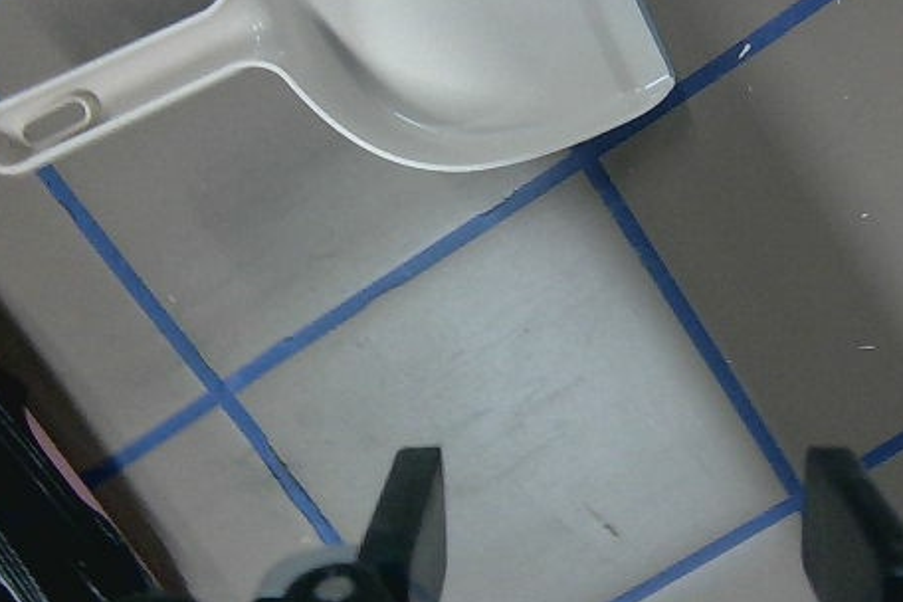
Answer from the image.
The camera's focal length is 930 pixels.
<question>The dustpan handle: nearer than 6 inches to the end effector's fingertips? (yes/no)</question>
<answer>No.</answer>
